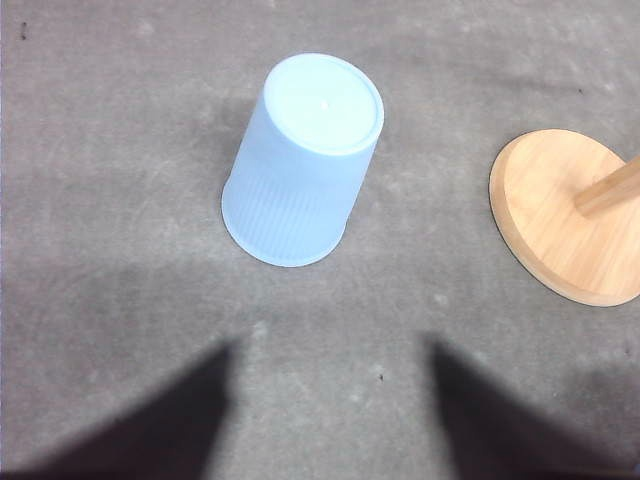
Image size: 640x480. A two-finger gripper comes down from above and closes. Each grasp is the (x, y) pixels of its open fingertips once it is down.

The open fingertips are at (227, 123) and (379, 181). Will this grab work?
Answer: Yes

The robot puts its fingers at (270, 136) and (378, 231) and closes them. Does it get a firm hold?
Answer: No

